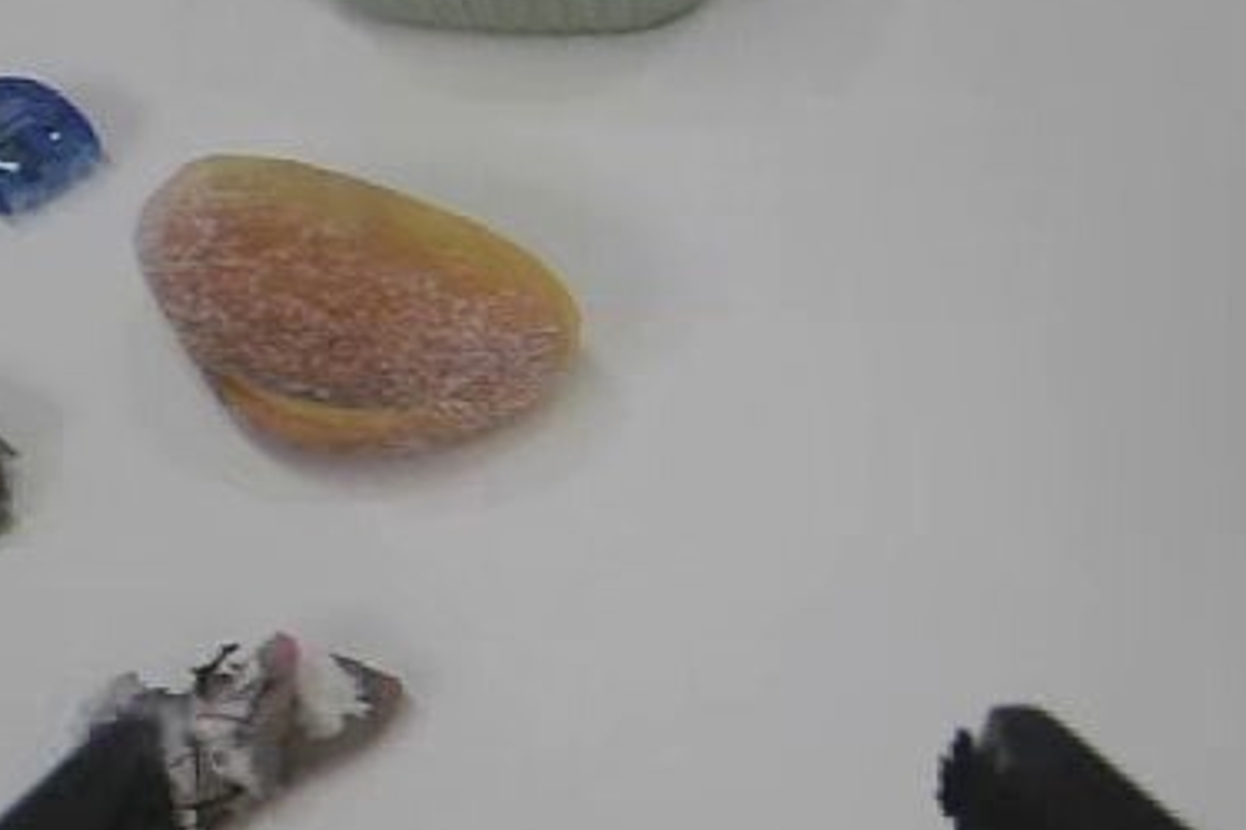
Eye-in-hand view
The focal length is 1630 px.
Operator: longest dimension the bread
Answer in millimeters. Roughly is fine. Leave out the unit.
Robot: 104
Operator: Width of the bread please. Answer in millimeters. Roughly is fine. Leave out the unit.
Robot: 66
